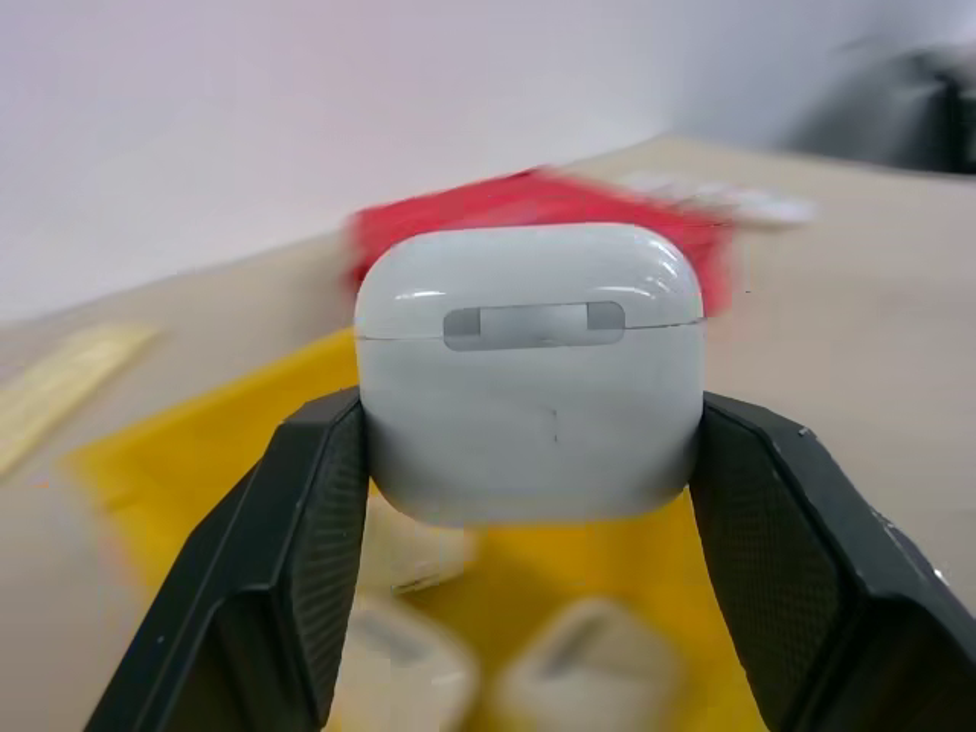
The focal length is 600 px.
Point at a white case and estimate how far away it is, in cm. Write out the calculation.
Pixel: (529, 354)
Edges: (360, 380), (701, 368)
Size in the image = sqrt((701 - 360)^2 + (380 - 368)^2) = 341 px
True size: about 5.0 cm
Depth = focal length * true size / size in the image = 600 * 5.0 / 341 = 8.8 cm
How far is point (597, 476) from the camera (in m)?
0.086
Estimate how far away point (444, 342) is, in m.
0.083
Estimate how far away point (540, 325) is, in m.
0.082
